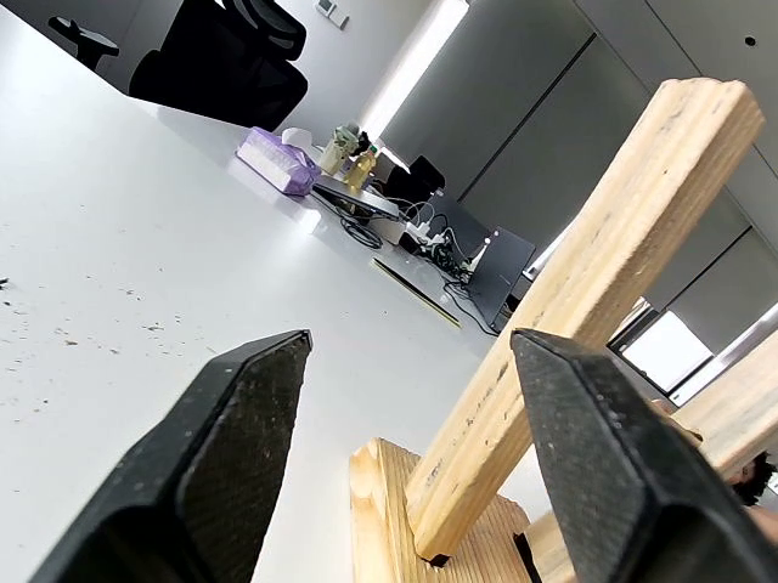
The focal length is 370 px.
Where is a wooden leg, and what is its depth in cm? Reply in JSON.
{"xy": [698, 126], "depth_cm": 13.1}
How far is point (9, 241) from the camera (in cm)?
17.6
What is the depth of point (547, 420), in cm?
7.8
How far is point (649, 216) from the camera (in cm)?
13.6
